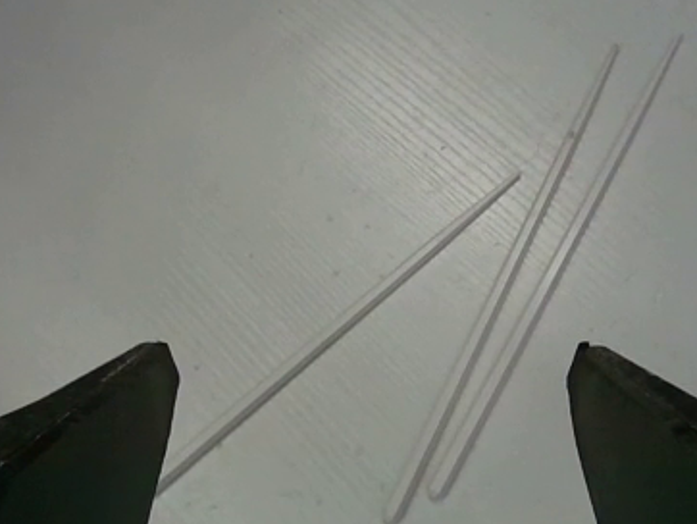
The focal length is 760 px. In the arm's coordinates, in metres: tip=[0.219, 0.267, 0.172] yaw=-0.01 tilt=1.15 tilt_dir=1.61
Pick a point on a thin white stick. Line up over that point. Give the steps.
Thin white stick: pixel (432, 436)
Spot straight below the gripper: (419, 426)
Gap right in the image ≈ 0.005 m
Gap up in the image ≈ -0.004 m
Image right, in the arm's axes = (cos(yaw), sin(yaw)) = (cos(-0.01), sin(-0.01)) = (1.000, -0.010)
Image up, in the arm's axes = (-sin(yaw), cos(yaw)) = (0.010, 1.000)
Move = gap right · image right + gap up · image up = 0.005 · (1.000, -0.010) + (-0.004) · (0.010, 1.000) = (0.005, -0.004) m
Target = tip + move = (0.219, 0.267) + (0.005, -0.004) = (0.224, 0.263) m
Distance to move = √(0.005² + (-0.004)²) = 0.006 m
Lined up already (within 0.02 m)? 0.006 < 0.02, so yes
